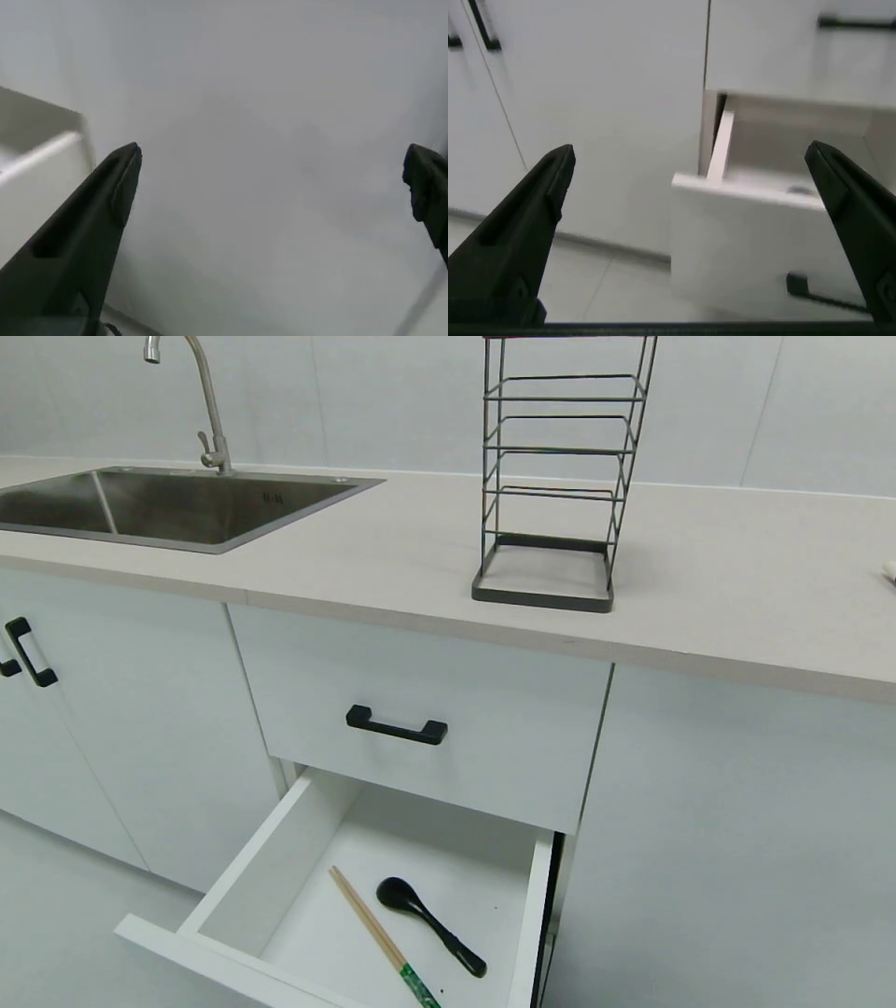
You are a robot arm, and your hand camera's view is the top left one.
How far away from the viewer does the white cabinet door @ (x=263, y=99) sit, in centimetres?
approx. 26.5 cm

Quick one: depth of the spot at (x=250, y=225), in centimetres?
approx. 35.6 cm

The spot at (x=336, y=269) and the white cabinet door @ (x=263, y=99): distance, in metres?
approx. 0.189 m

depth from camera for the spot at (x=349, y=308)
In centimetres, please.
approx. 36.4 cm

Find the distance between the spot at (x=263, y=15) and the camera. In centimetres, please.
approx. 22.7 cm

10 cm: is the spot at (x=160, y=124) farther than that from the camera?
yep

